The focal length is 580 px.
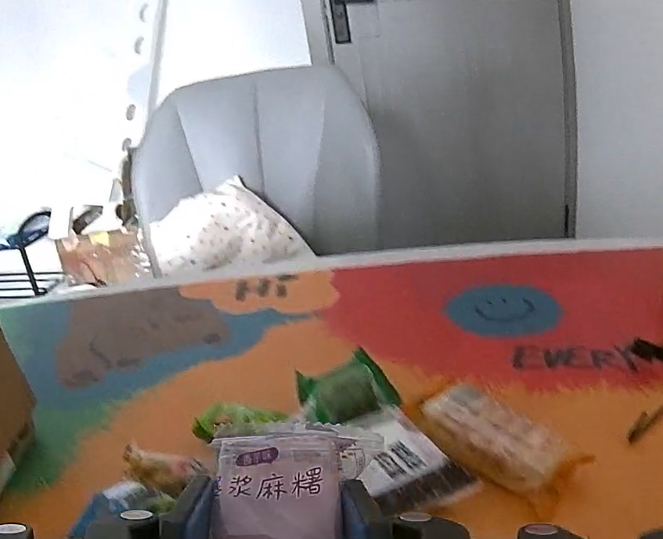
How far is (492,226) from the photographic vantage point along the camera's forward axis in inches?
81.83

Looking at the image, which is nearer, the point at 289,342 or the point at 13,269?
the point at 289,342

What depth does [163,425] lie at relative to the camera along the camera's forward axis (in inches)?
14.64

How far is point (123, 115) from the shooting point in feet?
6.259

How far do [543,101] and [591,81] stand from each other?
0.228 m

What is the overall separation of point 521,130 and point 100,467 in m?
1.886

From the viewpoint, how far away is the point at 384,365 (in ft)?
1.340

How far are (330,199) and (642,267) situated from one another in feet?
2.160

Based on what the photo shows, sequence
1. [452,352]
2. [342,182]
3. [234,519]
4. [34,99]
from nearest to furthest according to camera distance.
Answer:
[234,519] < [452,352] < [342,182] < [34,99]

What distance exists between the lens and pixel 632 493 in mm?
267

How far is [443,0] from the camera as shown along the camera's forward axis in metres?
1.775

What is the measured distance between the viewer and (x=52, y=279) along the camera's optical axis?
78.69 inches

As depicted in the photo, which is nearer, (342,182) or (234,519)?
(234,519)

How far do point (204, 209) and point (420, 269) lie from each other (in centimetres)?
58.4

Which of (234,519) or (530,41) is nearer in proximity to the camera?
(234,519)

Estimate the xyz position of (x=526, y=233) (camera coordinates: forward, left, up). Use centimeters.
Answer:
(207.4, -71.6, 14.7)

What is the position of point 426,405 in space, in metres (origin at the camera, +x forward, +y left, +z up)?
(0.323, -0.054, -0.076)

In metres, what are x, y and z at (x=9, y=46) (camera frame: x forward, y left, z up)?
(1.886, 1.199, 0.901)

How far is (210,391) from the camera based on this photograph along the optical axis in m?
0.404

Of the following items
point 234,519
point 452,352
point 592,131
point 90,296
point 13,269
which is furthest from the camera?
point 13,269

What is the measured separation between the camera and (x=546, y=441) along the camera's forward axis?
28.1 cm

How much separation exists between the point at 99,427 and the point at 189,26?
1.789 meters

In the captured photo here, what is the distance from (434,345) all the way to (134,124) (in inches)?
69.41
